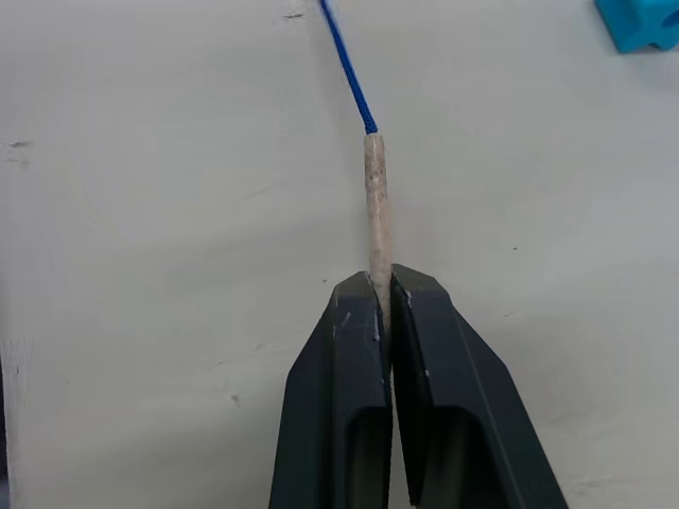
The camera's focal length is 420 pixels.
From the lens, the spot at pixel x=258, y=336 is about 10.1cm away.
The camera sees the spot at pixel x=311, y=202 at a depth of 11.4cm.
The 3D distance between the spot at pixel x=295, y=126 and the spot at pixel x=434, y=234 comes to 5.1cm.
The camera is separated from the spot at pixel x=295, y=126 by 12.3cm.
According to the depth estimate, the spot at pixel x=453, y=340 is 6.8cm from the camera.
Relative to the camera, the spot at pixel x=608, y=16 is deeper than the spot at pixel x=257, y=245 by 4.1cm.
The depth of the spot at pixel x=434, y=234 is 11.1cm.
